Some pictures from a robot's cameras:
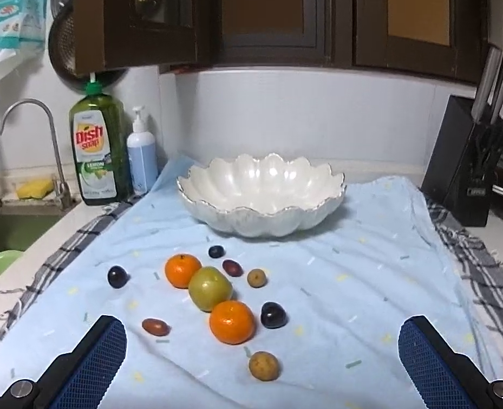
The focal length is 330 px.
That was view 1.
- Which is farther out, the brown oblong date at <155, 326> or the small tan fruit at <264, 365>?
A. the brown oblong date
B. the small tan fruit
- A. the brown oblong date
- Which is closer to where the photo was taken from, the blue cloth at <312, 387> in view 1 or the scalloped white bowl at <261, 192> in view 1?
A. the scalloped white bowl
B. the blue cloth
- B. the blue cloth
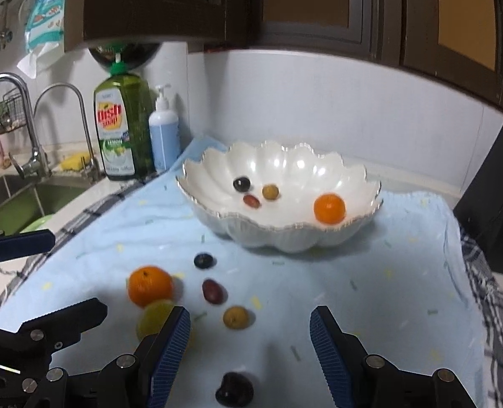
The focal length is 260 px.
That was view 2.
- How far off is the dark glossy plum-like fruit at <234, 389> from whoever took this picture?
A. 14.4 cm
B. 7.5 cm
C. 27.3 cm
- A. 14.4 cm
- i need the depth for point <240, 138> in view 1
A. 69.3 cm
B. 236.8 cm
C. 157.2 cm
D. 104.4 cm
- A. 69.3 cm
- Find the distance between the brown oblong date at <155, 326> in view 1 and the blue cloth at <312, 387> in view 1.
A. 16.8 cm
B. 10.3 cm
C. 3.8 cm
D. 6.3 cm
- A. 16.8 cm
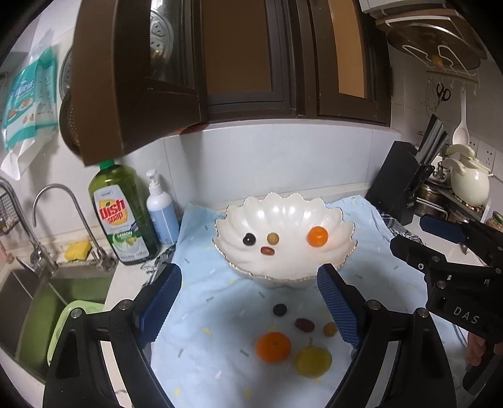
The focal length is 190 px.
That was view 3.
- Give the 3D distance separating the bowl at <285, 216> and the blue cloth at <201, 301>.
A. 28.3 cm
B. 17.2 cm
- A. 28.3 cm
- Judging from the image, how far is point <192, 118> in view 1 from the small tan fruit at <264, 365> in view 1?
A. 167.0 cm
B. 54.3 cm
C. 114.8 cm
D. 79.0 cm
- B. 54.3 cm
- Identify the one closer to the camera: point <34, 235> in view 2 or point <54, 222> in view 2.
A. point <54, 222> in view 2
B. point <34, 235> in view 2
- B. point <34, 235> in view 2
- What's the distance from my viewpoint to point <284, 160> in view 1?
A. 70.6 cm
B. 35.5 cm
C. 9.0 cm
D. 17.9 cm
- A. 70.6 cm
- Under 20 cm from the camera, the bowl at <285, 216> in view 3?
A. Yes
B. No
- B. No
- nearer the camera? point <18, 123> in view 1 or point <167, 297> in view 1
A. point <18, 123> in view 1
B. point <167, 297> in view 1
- B. point <167, 297> in view 1
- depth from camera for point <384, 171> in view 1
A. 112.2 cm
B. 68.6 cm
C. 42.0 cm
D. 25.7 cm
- B. 68.6 cm
